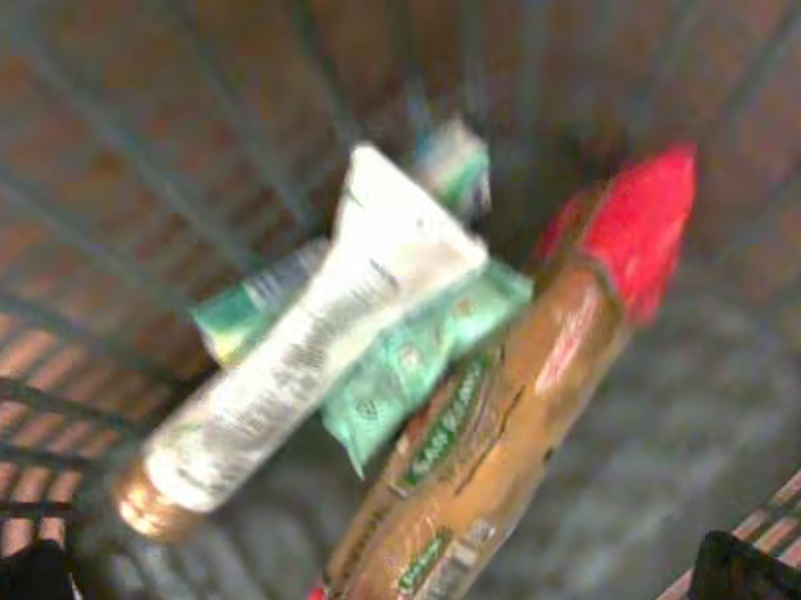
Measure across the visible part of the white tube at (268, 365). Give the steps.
True size ≈ 18.0 cm
Edge pixels: (155, 486), (429, 196)
Apparent size = √((429 − 155)² + (486 − 196)²) = 399 px
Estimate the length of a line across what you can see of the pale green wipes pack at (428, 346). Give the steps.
True size ≈ 11.9 cm
Edge pixels: (339, 439), (506, 266)
Apparent size = √((506 − 339)² + (439 − 266)²) = 240 px
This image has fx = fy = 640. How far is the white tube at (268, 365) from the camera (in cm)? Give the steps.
Distance = focal length × true size ÷ apparent size = 640 × 18.0 ÷ 399 = 28.9 cm
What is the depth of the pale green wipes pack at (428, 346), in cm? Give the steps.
Distance = focal length × true size ÷ apparent size = 640 × 11.9 ÷ 240 = 31.7 cm
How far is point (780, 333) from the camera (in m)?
0.305
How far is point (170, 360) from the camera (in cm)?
31.9
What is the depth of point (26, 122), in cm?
17.9
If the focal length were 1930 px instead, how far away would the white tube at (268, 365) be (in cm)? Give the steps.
Distance = focal length × true size ÷ apparent size = 1930 × 18.0 ÷ 399 = 87.1 cm
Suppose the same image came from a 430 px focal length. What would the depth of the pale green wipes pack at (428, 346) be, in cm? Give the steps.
Distance = focal length × true size ÷ apparent size = 430 × 11.9 ÷ 240 = 21.3 cm
